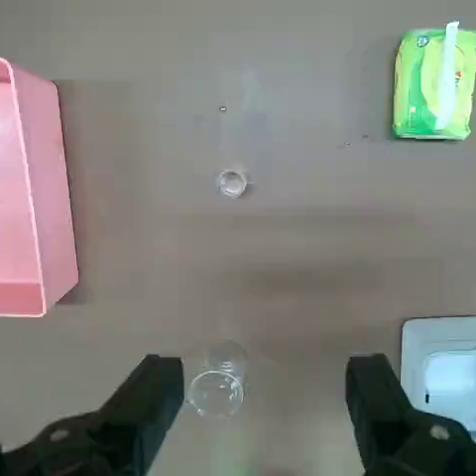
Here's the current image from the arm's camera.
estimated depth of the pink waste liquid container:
0.584 metres.
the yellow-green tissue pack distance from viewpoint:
0.465 metres.
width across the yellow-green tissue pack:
0.099 metres.
